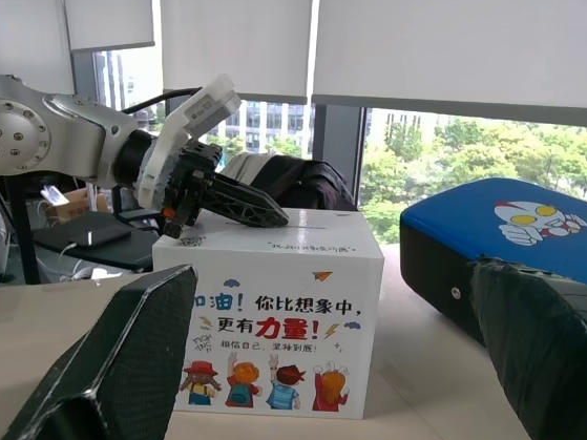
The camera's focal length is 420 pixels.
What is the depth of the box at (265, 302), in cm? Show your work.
Real size ≈ 14.6 cm
Edges: (260, 414), (269, 229)
Apparent size = √((269 - 260)² + (414 - 229)²) = 185 px
Distance from the camera = focal length × real size / apparent size = 420 × 14.6 / 185 = 33.1 cm
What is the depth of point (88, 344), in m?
0.066
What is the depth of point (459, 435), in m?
0.312
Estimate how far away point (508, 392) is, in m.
0.084
